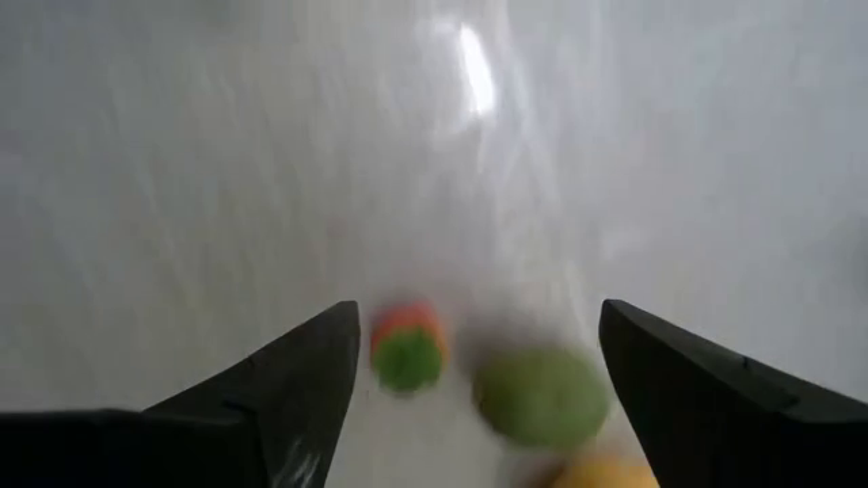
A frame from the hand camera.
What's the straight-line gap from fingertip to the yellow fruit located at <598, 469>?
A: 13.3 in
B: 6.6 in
B
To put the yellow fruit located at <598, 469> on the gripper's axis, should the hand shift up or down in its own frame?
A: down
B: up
A
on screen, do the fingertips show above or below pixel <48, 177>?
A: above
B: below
B
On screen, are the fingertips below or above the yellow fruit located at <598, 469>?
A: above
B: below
A
